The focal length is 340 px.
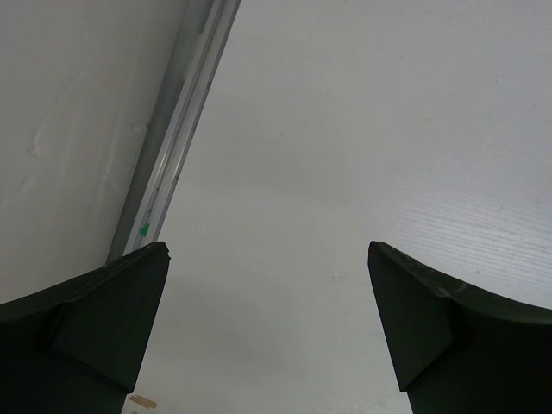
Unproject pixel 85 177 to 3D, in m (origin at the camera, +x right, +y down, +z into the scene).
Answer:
(-0.211, -0.038, 0.366)

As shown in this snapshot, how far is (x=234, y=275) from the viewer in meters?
0.359

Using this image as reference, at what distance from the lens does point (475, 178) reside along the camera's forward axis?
337mm

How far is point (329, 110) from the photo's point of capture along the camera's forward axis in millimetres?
372

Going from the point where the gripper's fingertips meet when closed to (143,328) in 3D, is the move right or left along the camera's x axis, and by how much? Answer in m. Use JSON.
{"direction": "left", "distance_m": 0.045}

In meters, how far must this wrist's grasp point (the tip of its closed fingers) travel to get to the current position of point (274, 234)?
0.210

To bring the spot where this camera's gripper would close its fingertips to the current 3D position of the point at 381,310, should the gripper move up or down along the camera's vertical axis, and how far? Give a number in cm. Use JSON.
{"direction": "down", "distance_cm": 2.2}

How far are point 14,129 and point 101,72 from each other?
11.4 centimetres

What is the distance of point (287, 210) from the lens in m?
0.361

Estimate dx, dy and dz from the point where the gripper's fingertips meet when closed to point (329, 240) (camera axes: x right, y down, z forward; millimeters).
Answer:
(59, 13, 200)

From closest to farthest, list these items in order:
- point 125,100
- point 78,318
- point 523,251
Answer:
1. point 78,318
2. point 523,251
3. point 125,100

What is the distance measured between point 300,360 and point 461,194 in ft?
0.759

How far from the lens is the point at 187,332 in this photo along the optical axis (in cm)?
35.6

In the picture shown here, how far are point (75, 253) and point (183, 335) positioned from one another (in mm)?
157

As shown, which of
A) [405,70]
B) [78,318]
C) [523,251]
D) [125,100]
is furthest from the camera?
[125,100]

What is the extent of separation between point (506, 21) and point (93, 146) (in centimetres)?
46.6

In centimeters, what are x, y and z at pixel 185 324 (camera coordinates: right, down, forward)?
(-10.0, 12.0, 35.8)

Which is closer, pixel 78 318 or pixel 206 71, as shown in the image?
pixel 78 318

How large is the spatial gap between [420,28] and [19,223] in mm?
451

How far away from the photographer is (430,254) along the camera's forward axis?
332 millimetres

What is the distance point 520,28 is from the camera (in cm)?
35.4

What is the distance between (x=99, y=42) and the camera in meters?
0.337

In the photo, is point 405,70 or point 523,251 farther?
point 405,70

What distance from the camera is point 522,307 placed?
0.246 feet

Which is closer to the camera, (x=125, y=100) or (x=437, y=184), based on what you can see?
(x=437, y=184)

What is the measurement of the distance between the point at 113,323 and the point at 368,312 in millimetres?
276

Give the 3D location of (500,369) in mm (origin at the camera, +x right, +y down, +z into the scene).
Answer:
(41, 29, 62)
